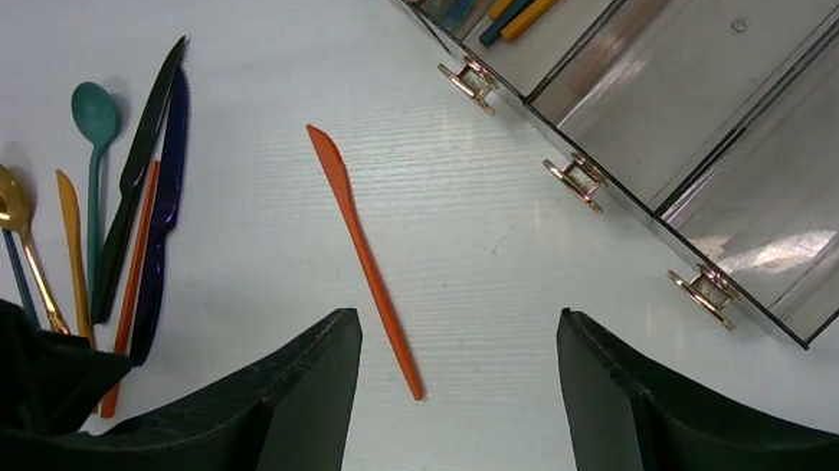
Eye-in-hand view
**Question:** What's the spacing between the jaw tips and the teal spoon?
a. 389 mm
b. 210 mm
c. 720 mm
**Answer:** a.

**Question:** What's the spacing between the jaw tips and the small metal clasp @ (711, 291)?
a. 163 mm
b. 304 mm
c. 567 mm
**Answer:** a.

